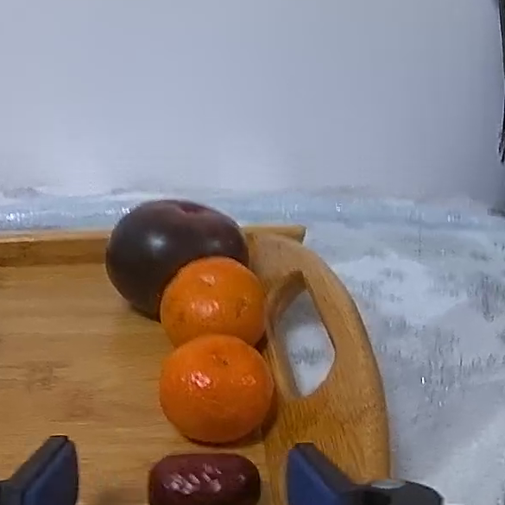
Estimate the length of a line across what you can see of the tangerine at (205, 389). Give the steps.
True size ≈ 3.7 cm
Opposite edges: (159, 389), (274, 389)
Size in pixels = 274 - 159 = 115 px
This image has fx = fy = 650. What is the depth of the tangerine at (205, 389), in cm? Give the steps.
Depth = focal length * true size / size in pixels = 650 * 3.7 / 115 = 20.9 cm
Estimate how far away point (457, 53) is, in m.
0.626
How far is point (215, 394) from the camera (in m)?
0.198
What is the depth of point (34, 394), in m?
0.238
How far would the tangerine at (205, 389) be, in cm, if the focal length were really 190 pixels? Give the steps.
Depth = focal length * true size / size in pixels = 190 * 3.7 / 115 = 6.1 cm
